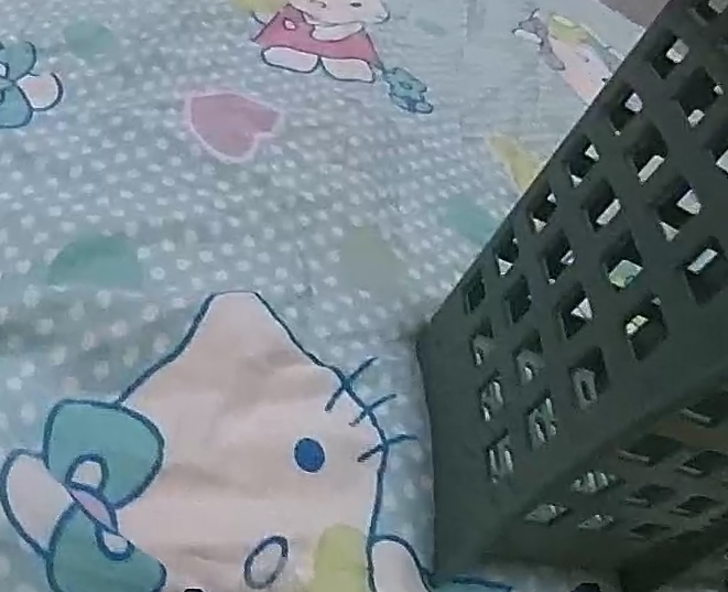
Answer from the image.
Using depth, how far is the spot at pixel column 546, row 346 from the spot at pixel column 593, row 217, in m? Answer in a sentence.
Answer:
The distance separating the spot at pixel column 546, row 346 and the spot at pixel column 593, row 217 is roughly 0.026 m.
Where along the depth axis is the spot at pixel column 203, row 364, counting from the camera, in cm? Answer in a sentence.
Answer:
Looking through the camera, the spot at pixel column 203, row 364 is about 13.9 cm away.
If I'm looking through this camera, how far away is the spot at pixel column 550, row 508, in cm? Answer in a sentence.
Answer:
Measured from the camera, the spot at pixel column 550, row 508 is 12.5 cm away.
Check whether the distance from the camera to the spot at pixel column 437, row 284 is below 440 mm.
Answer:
yep
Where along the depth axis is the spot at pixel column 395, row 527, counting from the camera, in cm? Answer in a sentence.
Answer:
The depth of the spot at pixel column 395, row 527 is 13.4 cm.
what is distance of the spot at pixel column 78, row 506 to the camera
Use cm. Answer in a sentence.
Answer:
The camera sees the spot at pixel column 78, row 506 at a depth of 10.9 cm.
